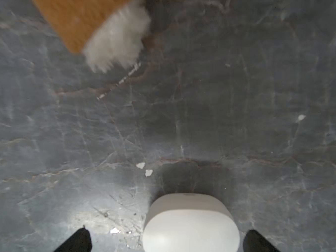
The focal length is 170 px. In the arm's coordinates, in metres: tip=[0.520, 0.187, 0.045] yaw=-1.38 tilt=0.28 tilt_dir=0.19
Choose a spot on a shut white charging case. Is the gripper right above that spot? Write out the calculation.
Shut white charging case: at (190, 240)
Going straight down, the gripper lands at: (166, 230)
Gap right in the picture ≈ 0.014 m
Gap up in the picture ≈ -0.007 m
Picture right, in the arm's axes = (cos(yaw), sin(yaw)) = (cos(-1.38), sin(-1.38)) = (0.190, -0.982)
Picture up, in the arm's axes = (-sin(yaw), cos(yaw)) = (0.982, 0.190)
Move = gap right · picture right + gap up · picture up = 0.014 · (0.190, -0.982) + (-0.007) · (0.982, 0.190) = (-0.004, -0.015) m
Goal = tip + move = (0.520, 0.187) + (-0.004, -0.015) = (0.516, 0.172) m
Distance to move = √((-0.004)² + (-0.015)²) = 0.016 m
Lined up (within 0.02 m)? 0.016 < 0.02, so yes
